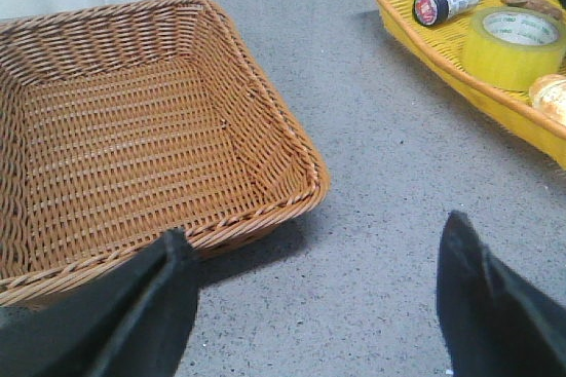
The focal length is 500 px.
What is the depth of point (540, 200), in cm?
44.3
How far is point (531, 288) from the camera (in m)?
0.085
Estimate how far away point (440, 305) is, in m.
0.111
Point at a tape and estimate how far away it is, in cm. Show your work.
Position in the image: (515, 45)
Edge pixels: (466, 34), (560, 62)
Size in the image = sqrt((560 - 466)^2 + (62 - 34)^2) = 98 px
True size ≈ 10.2 cm
Distance from the camera = focal length * true size / size in the image = 500 * 10.2 / 98 = 52.0 cm
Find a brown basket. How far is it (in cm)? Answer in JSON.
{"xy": [145, 124], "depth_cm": 47.5}
